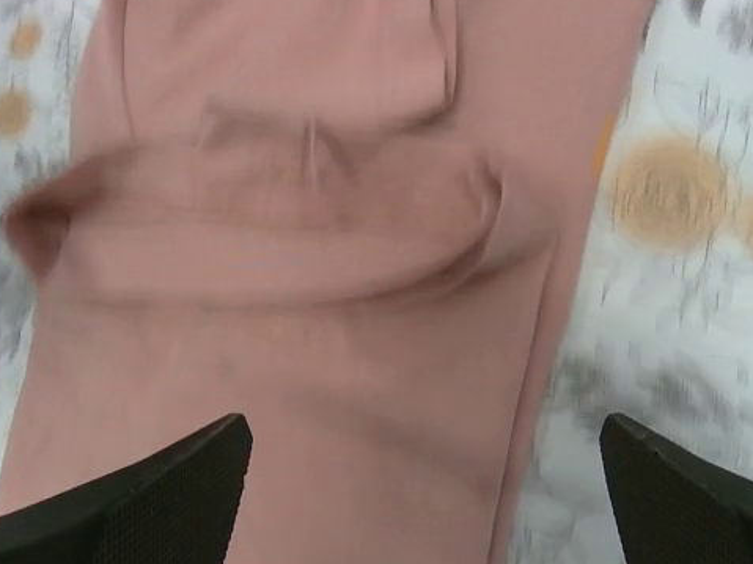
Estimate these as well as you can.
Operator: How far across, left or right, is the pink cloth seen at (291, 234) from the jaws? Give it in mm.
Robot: 56 mm to the left
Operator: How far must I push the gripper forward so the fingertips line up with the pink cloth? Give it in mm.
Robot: 118 mm
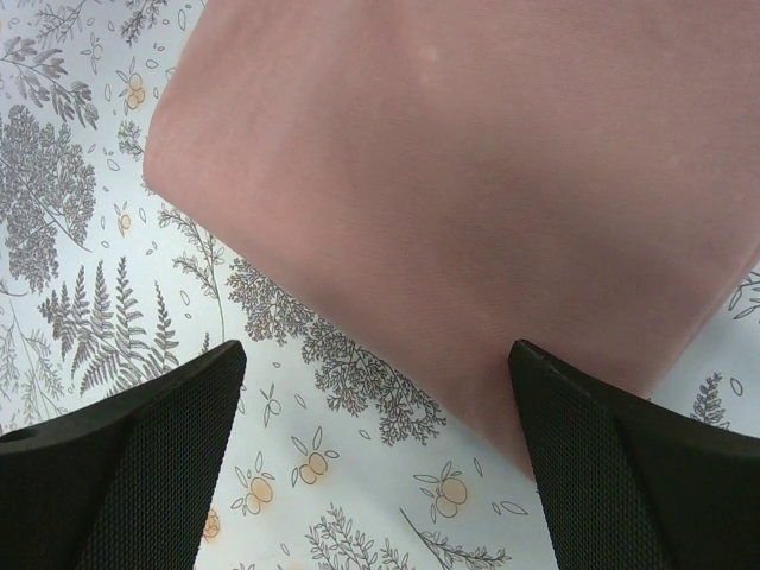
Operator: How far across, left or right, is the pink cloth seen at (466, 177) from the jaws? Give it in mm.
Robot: 30 mm to the right
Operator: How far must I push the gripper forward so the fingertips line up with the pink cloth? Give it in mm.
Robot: 47 mm
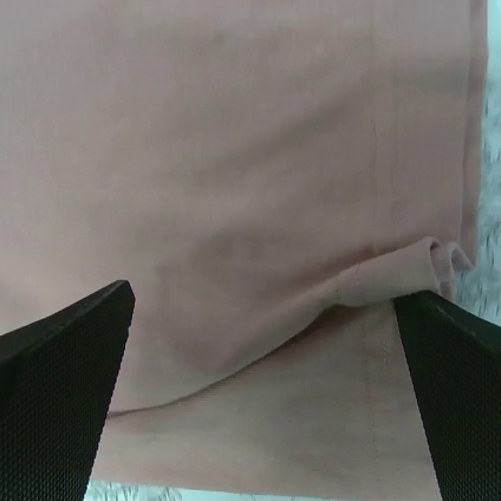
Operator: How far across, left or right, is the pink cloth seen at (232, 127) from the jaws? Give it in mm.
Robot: 10 mm to the left
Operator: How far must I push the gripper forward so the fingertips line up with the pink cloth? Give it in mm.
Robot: 44 mm
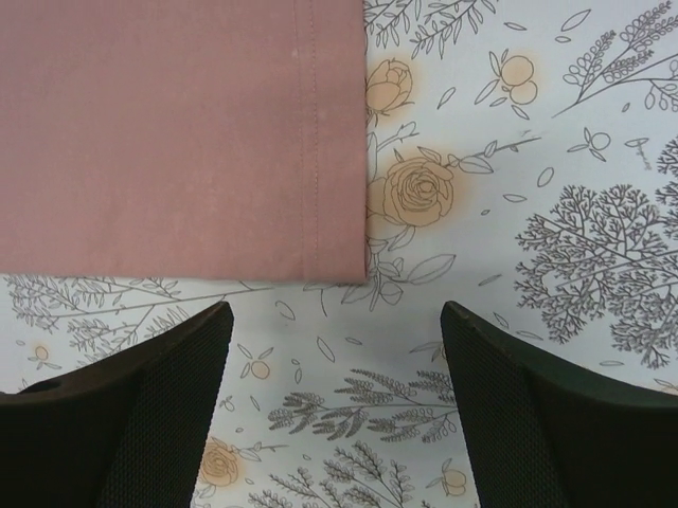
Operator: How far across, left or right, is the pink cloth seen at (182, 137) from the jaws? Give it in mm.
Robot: 66 mm to the left
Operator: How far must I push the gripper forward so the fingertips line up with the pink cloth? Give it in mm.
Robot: 72 mm
